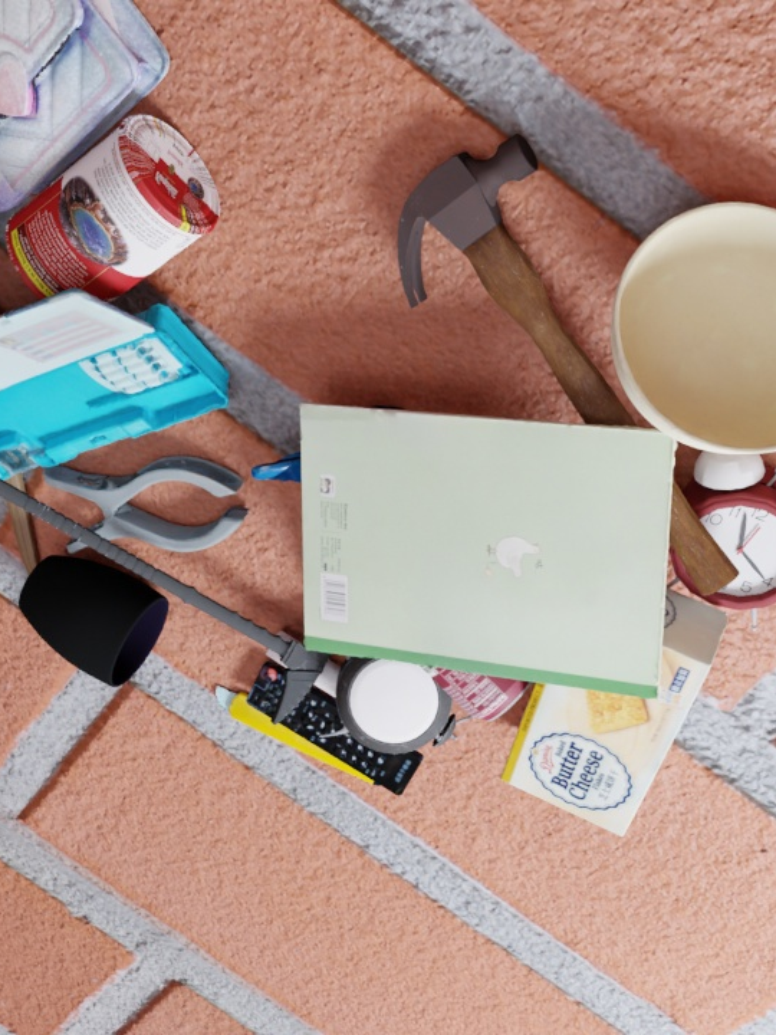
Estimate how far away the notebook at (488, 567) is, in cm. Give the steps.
Opposite edges: (300, 550), (669, 550)
Real size across the view ≈ 24.6 cm
Apparent size = 669 − 300 = 369 px
Focal length ≈ 1320 px
Distance = focal length × real size / apparent size = 1320 × 24.6 / 369 = 88.0 cm
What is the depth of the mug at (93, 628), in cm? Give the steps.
Opposite edges: (27, 577), (153, 647)
Real size across the view ≈ 11.7 cm
Apparent size = √((153 − 27)² + (647 − 577)²) = 144 px
Distance = focal length × real size / apparent size = 1320 × 11.7 / 144 = 107.2 cm
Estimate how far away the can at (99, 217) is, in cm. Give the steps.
Opposite edges: (35, 289), (196, 151)
Real size across the view ≈ 14.0 cm
Apparent size = √((196 − 35)² + (289 − 151)²) = 212 px
Distance = focal length × real size / apparent size = 1320 × 14.0 / 212 = 87.2 cm
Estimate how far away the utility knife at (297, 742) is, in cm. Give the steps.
Opposite edges: (223, 687), (368, 783)
Real size across the view ≈ 14.5 cm
Apparent size = √((368 − 223)² + (783 − 687)²) = 174 px
Distance = focal length × real size / apparent size = 1320 × 14.5 / 174 = 110.0 cm
